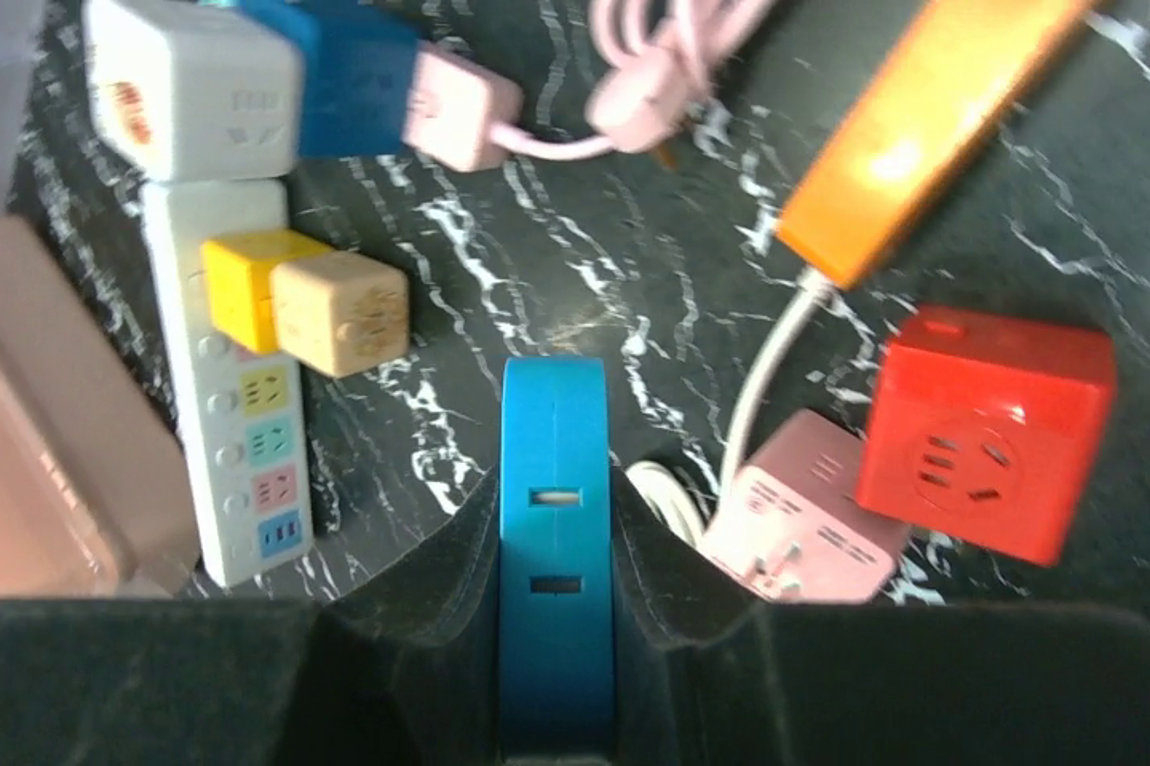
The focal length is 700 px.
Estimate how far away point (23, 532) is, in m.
0.554
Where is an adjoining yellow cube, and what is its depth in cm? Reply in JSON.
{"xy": [243, 256], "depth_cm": 40.1}
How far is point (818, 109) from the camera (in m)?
0.257
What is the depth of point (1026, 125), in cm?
22.2
